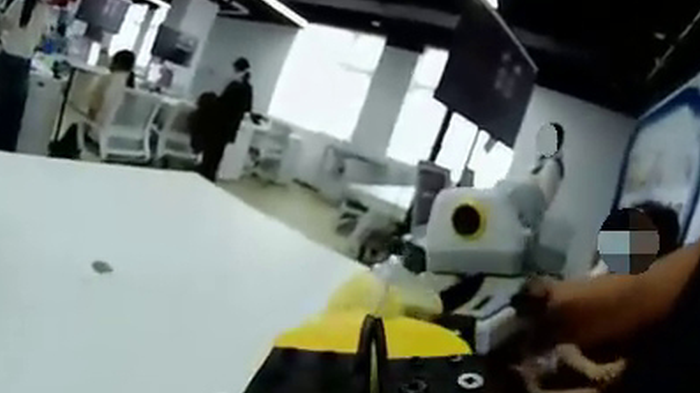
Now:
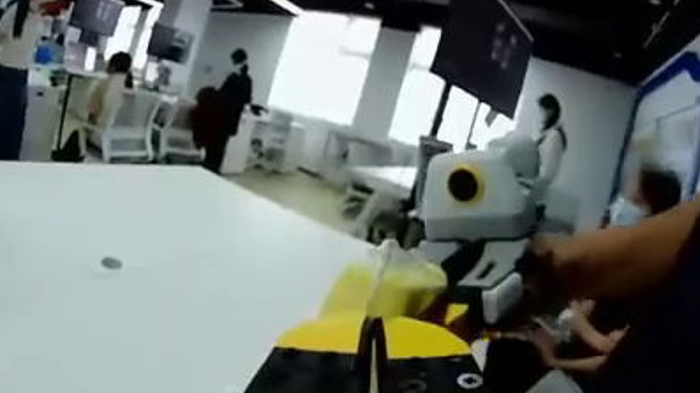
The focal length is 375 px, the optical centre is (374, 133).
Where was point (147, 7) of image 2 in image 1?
[154, 7]
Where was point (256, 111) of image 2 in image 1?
[255, 120]
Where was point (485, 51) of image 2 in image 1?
[490, 80]
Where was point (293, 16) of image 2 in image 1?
[298, 28]
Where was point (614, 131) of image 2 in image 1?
[612, 161]
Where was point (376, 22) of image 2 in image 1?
[381, 40]
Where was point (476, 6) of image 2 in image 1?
[483, 33]
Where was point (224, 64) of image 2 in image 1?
[227, 71]
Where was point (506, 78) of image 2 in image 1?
[509, 107]
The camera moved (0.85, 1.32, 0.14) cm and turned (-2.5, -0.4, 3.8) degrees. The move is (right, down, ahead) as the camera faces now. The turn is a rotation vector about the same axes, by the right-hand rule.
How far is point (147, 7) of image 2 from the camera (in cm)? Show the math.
Match in image 1: (154, 7)
Lens distortion: too large to triangulate
Depth ≈ 509.1 cm
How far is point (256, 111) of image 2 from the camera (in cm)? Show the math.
Match in image 1: (255, 120)
Lens distortion: small
Without the rotation = (255, 120) rotated by (2.5, 0.4, -3.8) degrees = (256, 111)
Shift in x = 256 - 256 = 0 px, too small to triangulate
Depth ≈ 424.8 cm
